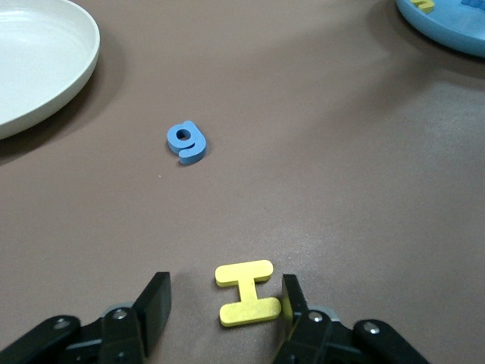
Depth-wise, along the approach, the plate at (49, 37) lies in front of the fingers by 0.133 meters.
